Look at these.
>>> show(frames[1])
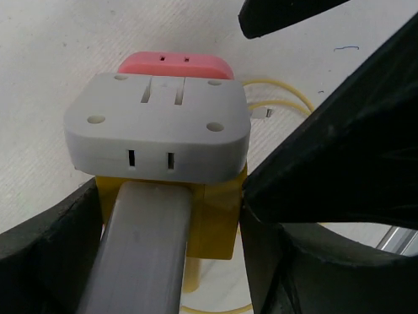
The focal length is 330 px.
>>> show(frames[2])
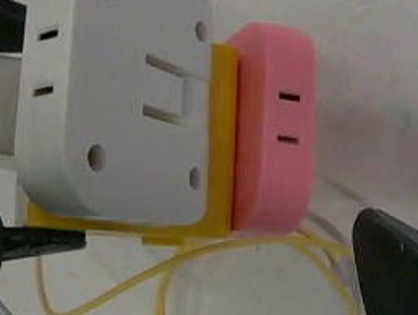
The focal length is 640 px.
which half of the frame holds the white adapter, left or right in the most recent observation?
left
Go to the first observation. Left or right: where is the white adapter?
left
